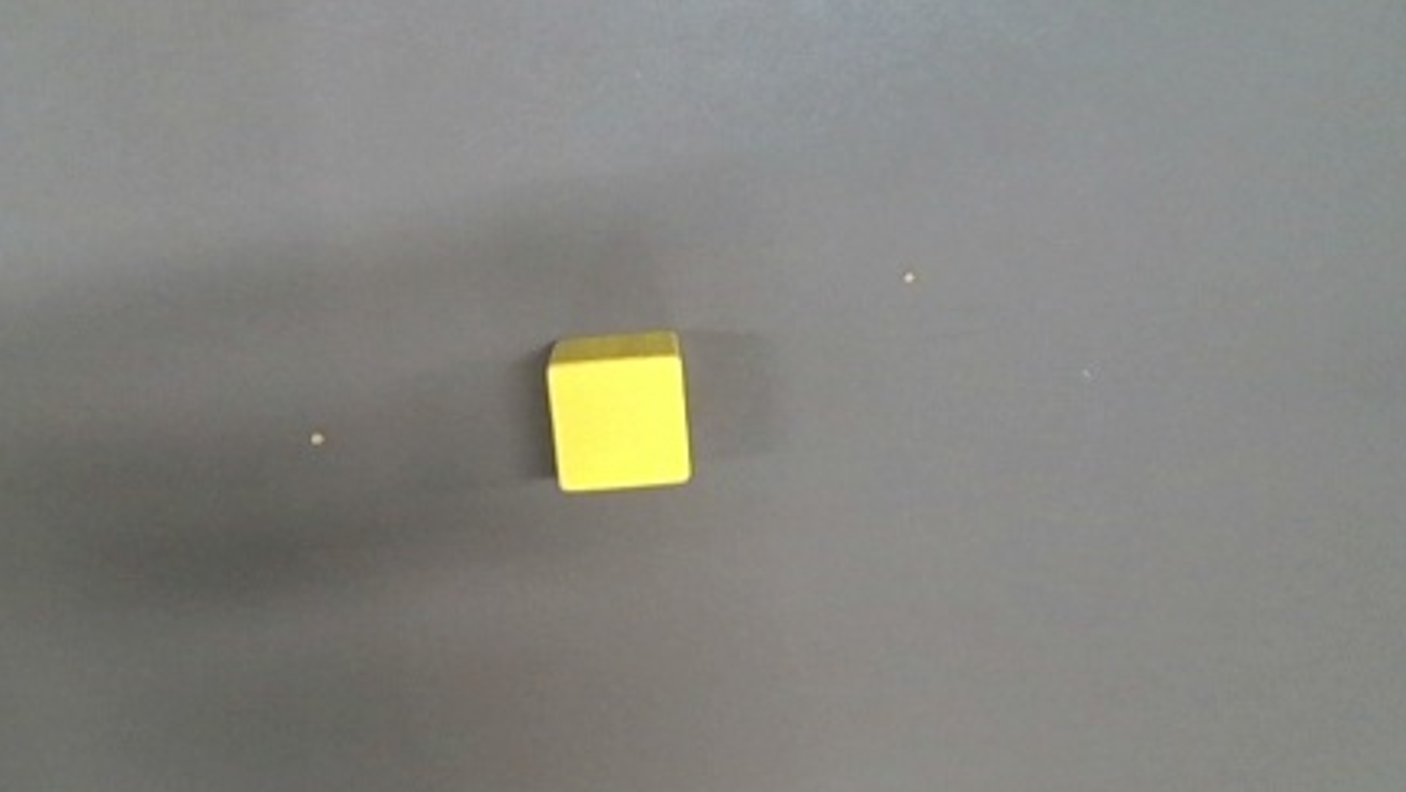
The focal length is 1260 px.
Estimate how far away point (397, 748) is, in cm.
56.3
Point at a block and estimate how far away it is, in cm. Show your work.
Location: (618, 410)
Edges: (612, 336), (625, 488)
Apparent size = √((625 − 612)² + (488 − 336)²) = 153 px
Real size ≈ 5.8 cm
Distance = focal length × real size / apparent size = 1260 × 5.8 / 153 = 47.8 cm
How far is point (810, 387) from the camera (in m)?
0.505
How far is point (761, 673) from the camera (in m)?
0.544
